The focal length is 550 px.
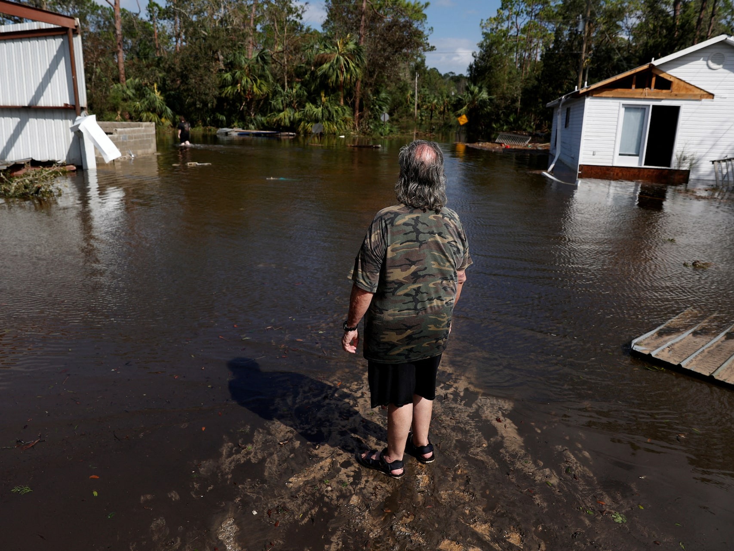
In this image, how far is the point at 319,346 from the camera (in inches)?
187

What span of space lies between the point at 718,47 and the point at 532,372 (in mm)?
16604

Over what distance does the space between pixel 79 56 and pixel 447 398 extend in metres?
16.1

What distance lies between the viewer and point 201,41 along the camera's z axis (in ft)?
136

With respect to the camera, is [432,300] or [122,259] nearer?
[432,300]

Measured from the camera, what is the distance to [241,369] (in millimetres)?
4285

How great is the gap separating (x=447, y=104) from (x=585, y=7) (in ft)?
59.5

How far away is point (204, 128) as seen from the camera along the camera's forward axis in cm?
4200

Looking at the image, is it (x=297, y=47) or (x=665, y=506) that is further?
(x=297, y=47)

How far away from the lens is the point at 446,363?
4.53 metres

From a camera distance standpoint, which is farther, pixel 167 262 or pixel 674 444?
pixel 167 262

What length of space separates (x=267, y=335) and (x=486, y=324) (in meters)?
2.10

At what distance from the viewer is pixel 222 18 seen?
45.4 meters

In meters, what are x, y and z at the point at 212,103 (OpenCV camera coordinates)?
(-11.80, -13.12, 41.95)

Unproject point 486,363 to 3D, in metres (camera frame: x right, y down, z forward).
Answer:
(0.97, 0.72, 4.57)

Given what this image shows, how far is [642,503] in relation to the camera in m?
3.01

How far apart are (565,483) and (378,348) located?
4.47 ft

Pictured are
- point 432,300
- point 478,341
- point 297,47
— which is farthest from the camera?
point 297,47

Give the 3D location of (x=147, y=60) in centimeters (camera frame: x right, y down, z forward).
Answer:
(-1944, -1895, 4839)

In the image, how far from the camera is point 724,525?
2865 mm

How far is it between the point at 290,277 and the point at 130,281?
183 cm

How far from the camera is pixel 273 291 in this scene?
6.10 metres

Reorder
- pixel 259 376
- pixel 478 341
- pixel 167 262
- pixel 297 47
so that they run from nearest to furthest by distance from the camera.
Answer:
pixel 259 376 → pixel 478 341 → pixel 167 262 → pixel 297 47
